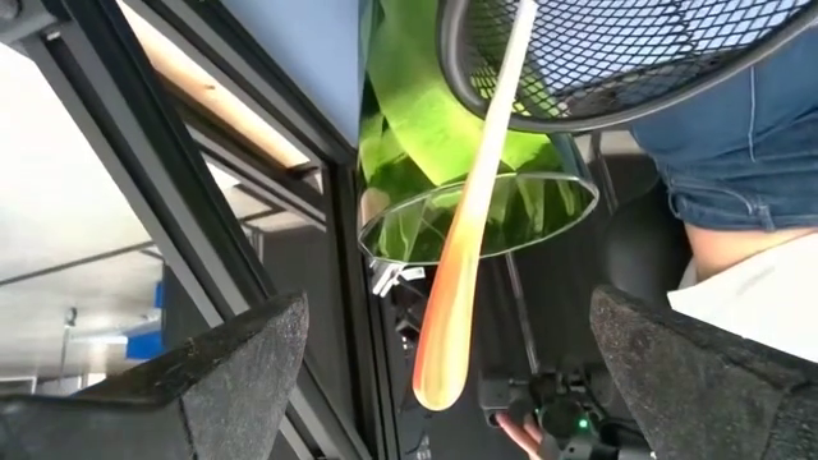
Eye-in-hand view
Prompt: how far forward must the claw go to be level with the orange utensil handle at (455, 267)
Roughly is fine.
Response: Roughly 10 mm ahead of the tips.

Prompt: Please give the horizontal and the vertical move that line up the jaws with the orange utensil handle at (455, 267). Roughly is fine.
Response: Move the gripper 2 mm to the right and 7 mm up.

